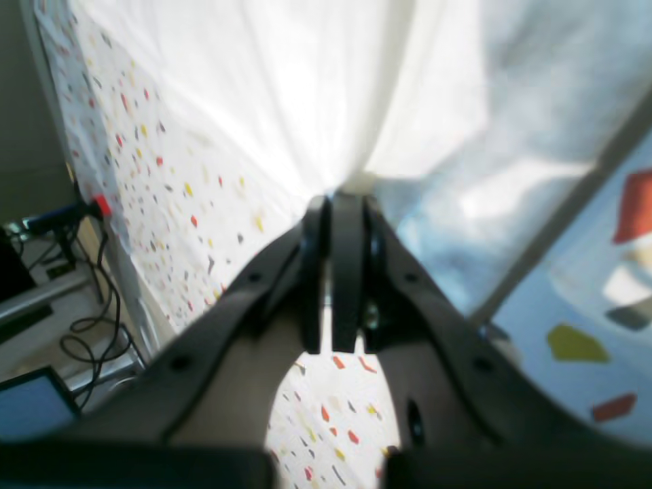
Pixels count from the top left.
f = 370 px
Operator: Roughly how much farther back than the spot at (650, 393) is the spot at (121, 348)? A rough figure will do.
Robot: 89 cm
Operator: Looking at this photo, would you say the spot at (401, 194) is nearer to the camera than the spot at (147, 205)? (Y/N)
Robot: Y
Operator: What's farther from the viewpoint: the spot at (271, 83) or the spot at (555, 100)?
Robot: the spot at (271, 83)
